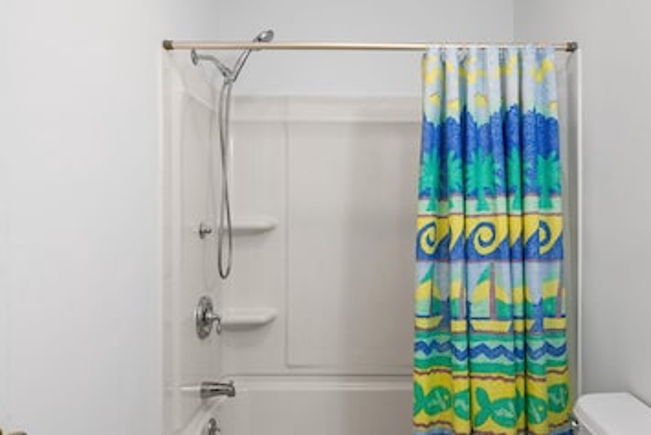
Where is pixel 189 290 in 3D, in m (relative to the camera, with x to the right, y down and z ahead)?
(-0.53, 0.29, 2.29)

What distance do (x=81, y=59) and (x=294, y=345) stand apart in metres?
1.79

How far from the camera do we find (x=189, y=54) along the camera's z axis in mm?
2278

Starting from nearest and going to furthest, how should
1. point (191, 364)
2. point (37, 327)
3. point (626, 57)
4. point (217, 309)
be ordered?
1. point (37, 327)
2. point (626, 57)
3. point (191, 364)
4. point (217, 309)

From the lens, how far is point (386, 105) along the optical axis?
2.82 meters

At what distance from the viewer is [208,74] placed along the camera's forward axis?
2.56 meters

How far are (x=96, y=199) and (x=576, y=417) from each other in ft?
4.59

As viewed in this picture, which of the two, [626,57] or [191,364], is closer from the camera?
[626,57]

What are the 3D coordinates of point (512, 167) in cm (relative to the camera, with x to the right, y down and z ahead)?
(62, -16, 184)

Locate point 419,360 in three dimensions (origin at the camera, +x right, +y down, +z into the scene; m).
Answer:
(0.32, 0.48, 1.92)

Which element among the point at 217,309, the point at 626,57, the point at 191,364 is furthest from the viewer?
the point at 217,309

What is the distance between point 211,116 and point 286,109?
0.40 metres

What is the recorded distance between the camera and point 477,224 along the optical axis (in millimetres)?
1829

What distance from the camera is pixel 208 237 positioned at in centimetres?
255

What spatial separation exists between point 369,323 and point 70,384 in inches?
65.4

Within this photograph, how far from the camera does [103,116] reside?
5.22ft

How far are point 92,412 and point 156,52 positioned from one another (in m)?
1.17

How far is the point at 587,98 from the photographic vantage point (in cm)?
189

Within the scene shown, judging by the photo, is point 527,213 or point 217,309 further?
point 217,309

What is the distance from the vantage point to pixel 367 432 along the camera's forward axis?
2.77 metres

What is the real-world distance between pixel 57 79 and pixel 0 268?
63 centimetres

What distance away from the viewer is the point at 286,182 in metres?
2.86
